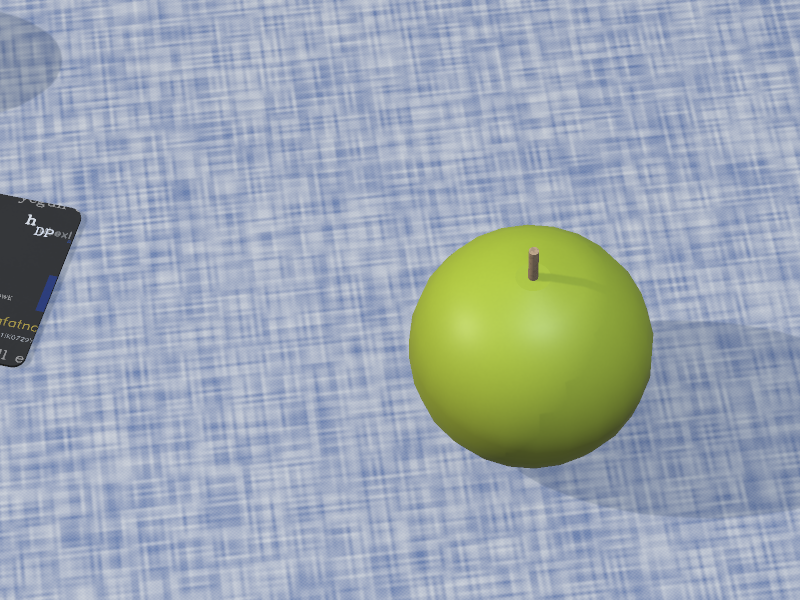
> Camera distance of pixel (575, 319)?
About 88.1 centimetres.
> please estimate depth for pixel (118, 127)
99.0 centimetres.
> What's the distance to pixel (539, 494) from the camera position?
I'd say 91.4 centimetres.
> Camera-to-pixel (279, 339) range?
94.5 centimetres from the camera.
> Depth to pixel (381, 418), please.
Maybe 92.9 centimetres.
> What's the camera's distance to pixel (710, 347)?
Roughly 94.2 centimetres from the viewpoint.
